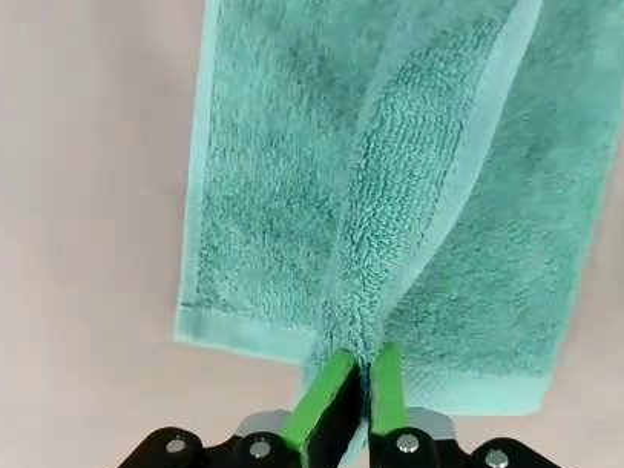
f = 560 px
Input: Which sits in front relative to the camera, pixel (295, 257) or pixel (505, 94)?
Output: Pixel (505, 94) is closer.
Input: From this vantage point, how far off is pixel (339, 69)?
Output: Maybe 7.9in.
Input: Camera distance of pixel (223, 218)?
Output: Around 8.6in.
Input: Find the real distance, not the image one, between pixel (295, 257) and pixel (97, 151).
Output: Around 3.6in, point to point.
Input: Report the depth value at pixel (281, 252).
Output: About 8.8in.
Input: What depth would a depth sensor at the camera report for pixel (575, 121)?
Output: 7.5in or so.
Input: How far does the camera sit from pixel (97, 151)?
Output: Close to 8.4in.
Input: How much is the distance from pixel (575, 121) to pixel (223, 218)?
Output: Best guess: 5.6in.
